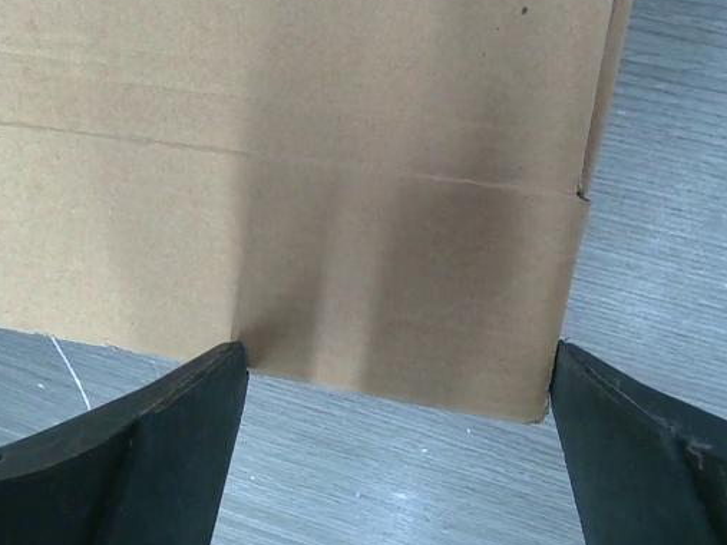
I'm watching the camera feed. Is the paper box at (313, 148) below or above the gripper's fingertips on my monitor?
above
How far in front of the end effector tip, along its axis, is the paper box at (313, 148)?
about 2.7 centimetres
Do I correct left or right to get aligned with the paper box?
left
